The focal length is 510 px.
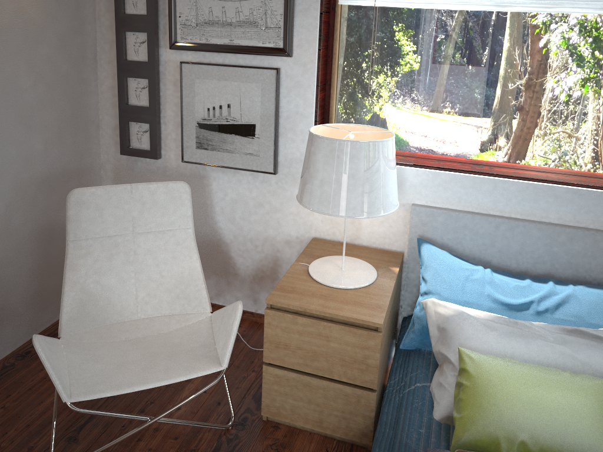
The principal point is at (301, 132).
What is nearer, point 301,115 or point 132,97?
point 301,115

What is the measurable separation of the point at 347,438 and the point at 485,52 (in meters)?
1.62

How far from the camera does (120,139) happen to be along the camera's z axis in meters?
2.65

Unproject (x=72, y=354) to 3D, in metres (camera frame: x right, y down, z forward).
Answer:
(-0.82, 0.79, 1.83)

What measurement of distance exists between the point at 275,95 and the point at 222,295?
3.60ft

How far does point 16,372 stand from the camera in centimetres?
218

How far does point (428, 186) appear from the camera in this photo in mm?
2245

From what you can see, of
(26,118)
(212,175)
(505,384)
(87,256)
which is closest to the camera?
(505,384)

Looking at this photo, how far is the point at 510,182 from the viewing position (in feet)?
7.01

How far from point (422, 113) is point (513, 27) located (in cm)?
52

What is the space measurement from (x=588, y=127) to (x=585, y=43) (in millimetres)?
348

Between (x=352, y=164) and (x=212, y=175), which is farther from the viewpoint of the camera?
(x=212, y=175)

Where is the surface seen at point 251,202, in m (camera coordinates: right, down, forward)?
(-0.24, 0.34, 2.53)

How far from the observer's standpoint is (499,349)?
168 cm

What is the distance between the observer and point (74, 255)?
208cm

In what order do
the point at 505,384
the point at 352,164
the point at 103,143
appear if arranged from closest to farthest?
the point at 505,384
the point at 352,164
the point at 103,143

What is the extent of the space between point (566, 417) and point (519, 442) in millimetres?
150

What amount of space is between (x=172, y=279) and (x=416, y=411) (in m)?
1.10

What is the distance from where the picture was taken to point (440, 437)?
1544mm

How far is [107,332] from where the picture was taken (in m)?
2.02

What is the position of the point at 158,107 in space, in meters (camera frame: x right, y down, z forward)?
(-0.71, -0.12, 2.56)

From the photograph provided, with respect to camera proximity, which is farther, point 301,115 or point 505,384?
point 301,115

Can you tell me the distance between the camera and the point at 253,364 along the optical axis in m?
2.30
